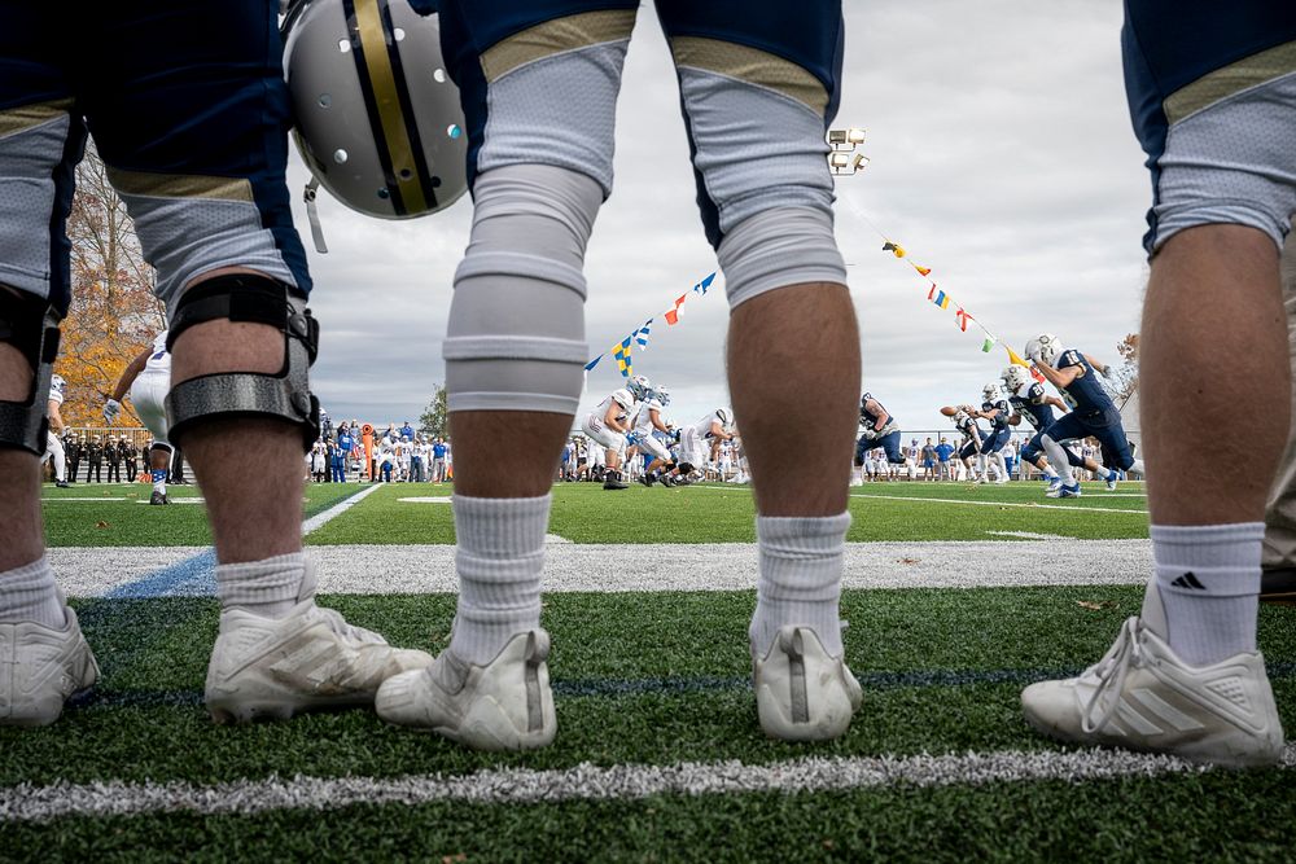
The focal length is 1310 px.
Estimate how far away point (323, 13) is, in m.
1.676
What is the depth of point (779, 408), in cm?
136.8
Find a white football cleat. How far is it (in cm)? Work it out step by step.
Position in the image: (1164, 704)
Edge pixels: (1024, 691), (1278, 719)
Span in pixels = √((1278 - 1024)² + (719 - 691)²) = 256 px
Real span ≈ 25.2 cm
Depth = focal length · real span / span in pixels = 1310 · 25.2 / 256 = 129.0 cm
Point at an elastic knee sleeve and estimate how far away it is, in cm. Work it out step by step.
Position in the image: (522, 294)
Edge pixels: (504, 408), (541, 167)
Span in pixels = √((541 - 504)² + (408 - 167)²) = 244 px
Real span ≈ 24.8 cm
Depth = focal length · real span / span in pixels = 1310 · 24.8 / 244 = 133.1 cm
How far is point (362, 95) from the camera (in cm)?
165.6
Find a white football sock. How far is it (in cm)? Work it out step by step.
Position in the image: (497, 571)
Edge pixels: (482, 665), (508, 498)
Span in pixels = √((508 - 482)² + (665 - 498)²) = 169 px
Real span ≈ 17.0 cm
Depth = focal length · real span / span in pixels = 1310 · 17.0 / 169 = 131.8 cm
